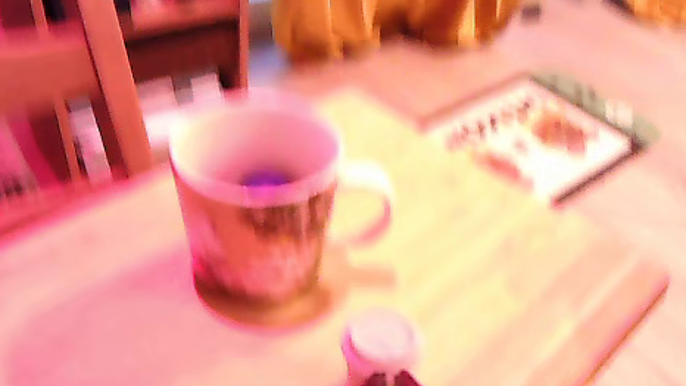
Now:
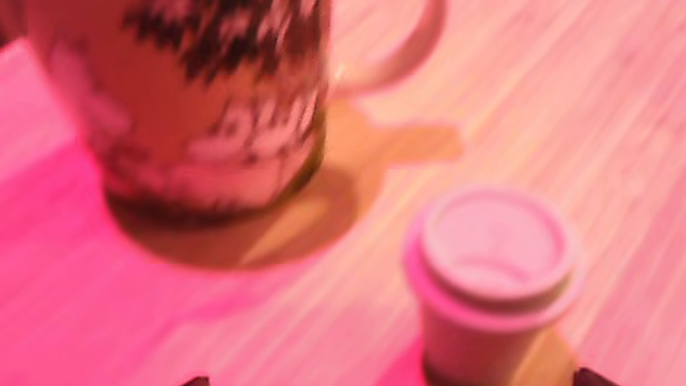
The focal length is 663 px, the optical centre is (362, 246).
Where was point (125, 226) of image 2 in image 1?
[205, 298]
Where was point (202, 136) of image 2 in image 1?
[258, 263]
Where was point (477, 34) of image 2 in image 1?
[423, 215]
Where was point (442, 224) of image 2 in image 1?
[362, 327]
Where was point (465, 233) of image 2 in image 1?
[371, 333]
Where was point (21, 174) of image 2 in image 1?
[152, 260]
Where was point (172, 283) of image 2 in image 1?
[226, 334]
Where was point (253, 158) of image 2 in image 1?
[281, 276]
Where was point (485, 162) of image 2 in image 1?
[407, 295]
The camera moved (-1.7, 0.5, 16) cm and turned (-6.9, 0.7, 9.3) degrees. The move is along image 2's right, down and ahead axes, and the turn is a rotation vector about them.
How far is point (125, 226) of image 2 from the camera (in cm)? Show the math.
Match in image 1: (205, 298)
Lens distortion: small
With the camera's turn undone = (205, 298) rotated by (6.9, -0.7, -9.3) degrees = (201, 244)
Disparity in x = 201 - 125 = 76 px
Pixels from centre = 201 - 362 = -161 px
Depth = (focal length · move right - pixels from centre · move ahead) / disparity = (663 · (-1.7) - (-161) · 16) / 76 = (-1127.1 - (-2576)) / 76 = 1448.9 / 76 = 19.1 cm
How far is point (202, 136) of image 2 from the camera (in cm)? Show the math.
Match in image 1: (258, 263)
Lens distortion: small
With the camera's turn undone = (258, 263) rotated by (6.9, -0.7, -9.3) degrees = (247, 201)
Disparity in y = 201 - 136 = 65 px
Pixels from centre = 201 - 246 = -45 px
Depth = (focal length · move down - pixels from centre · move ahead) / disparity = (663 · 0.5 - (-45) · 16) / 65 = (331.5 - (-720)) / 65 = 1051.5 / 65 = 16.2 cm
